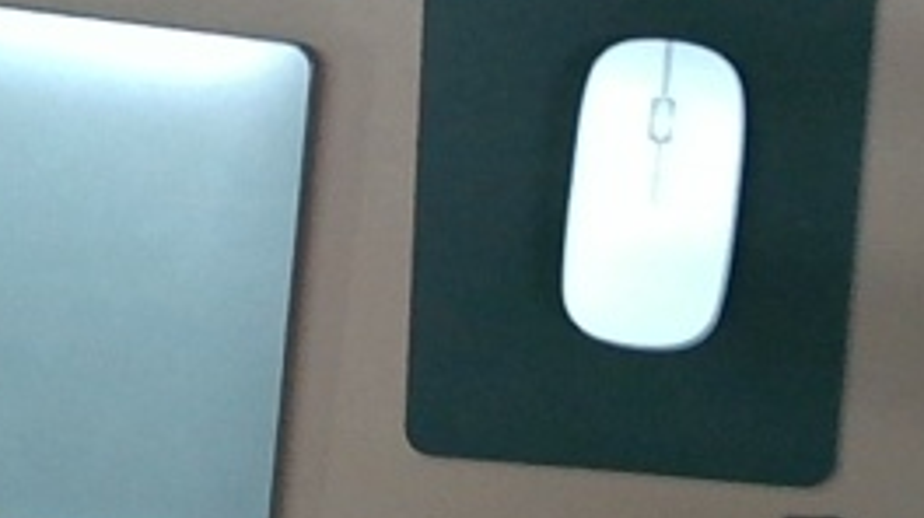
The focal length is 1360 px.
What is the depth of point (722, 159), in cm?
48.9
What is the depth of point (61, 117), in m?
0.52
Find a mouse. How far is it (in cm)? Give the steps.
Position in the image: (656, 162)
Endpoints: (637, 349), (671, 40)
Apparent span = √((671 − 637)² + (349 − 40)²) = 311 px
Actual span ≈ 11.5 cm
Distance = focal length × actual span / apparent span = 1360 × 11.5 / 311 = 50.3 cm
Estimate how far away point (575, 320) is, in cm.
51.0
